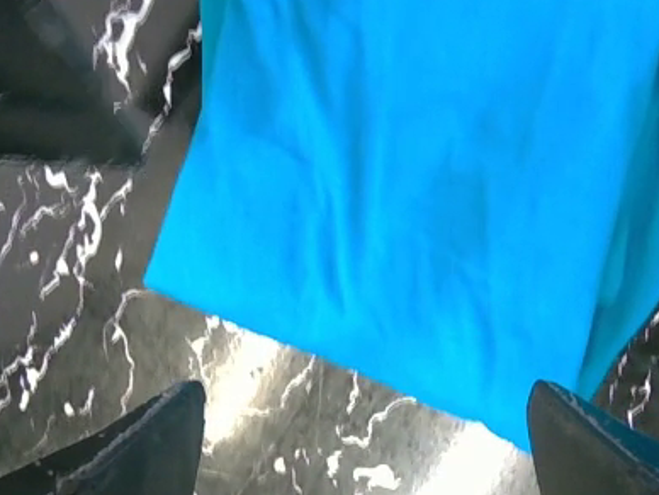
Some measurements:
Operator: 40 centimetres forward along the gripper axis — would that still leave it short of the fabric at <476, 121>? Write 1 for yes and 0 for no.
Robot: 0
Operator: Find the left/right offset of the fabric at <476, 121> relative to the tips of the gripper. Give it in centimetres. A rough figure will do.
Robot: About 5 centimetres right, I think.
